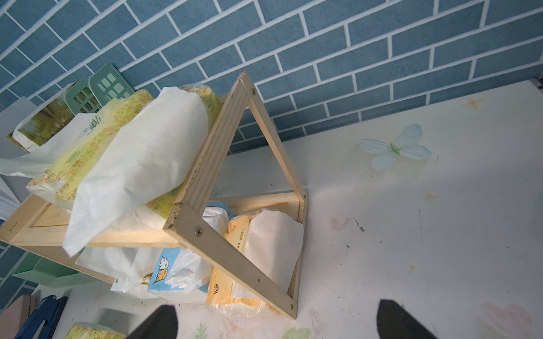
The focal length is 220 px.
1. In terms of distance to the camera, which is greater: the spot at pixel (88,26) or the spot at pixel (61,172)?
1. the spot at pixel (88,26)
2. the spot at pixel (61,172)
1
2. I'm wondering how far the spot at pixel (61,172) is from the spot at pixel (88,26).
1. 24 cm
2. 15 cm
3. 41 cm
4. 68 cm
3
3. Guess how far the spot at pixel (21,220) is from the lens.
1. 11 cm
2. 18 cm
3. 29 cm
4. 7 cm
3
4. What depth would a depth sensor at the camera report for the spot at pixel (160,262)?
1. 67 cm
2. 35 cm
2
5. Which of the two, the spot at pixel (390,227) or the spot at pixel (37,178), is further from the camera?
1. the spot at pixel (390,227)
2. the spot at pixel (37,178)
1
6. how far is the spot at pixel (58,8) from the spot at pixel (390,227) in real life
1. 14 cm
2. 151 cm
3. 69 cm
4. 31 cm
3
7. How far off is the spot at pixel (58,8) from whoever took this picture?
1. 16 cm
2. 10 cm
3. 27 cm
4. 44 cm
4
